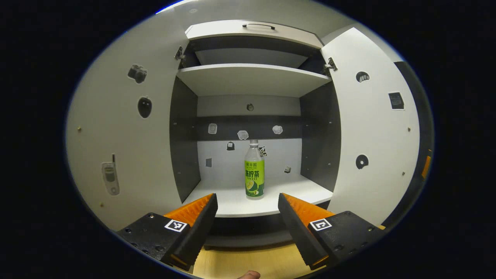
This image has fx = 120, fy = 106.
Query: 26 mm wide hole, the bottle pass or not
Reply YES or NO.
Result: NO
Query: Give the depth of the bottle relative to the camera. Answer in millimeters. Tell me briefly.
Result: Approximately 342 mm.
